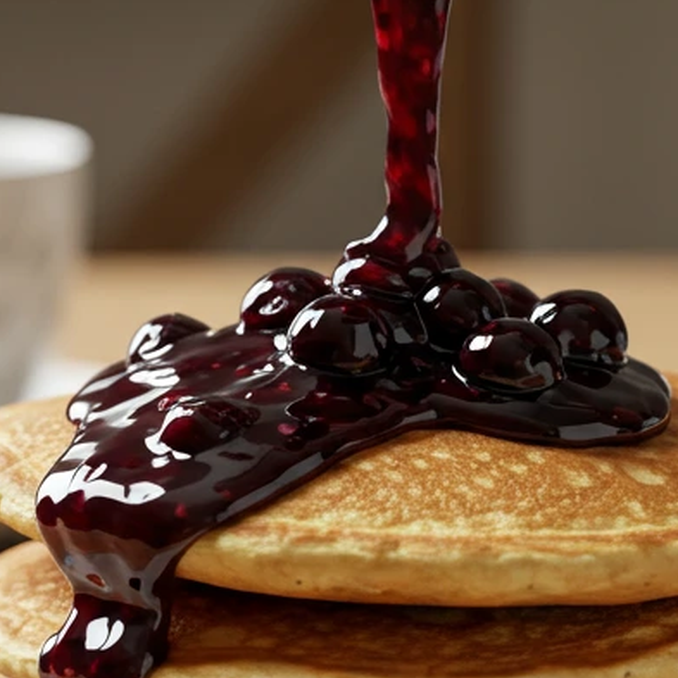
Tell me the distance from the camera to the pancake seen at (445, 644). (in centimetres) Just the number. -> 43.0
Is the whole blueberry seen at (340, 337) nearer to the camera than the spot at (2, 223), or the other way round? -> whole blueberry seen at (340, 337)
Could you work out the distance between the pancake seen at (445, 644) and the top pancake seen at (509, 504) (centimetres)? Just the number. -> 1.8
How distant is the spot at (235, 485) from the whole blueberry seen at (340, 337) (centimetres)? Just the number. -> 2.8
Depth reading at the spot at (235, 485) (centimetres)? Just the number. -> 42.8
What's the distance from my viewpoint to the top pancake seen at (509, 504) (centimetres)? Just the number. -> 43.2
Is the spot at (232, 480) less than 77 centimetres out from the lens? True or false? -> True.
